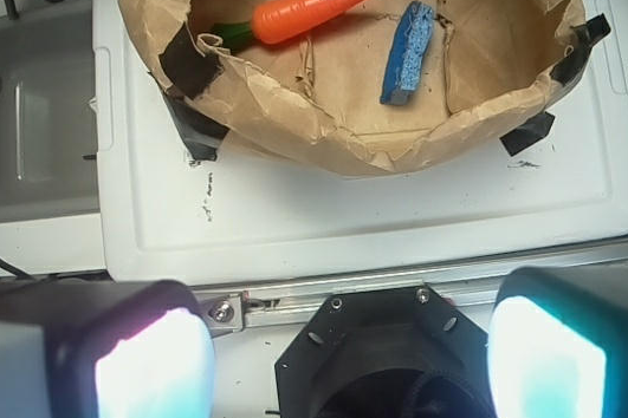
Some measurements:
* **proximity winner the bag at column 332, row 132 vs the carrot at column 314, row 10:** the bag
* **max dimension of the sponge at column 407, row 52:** 3 inches
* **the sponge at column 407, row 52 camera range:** 11 inches
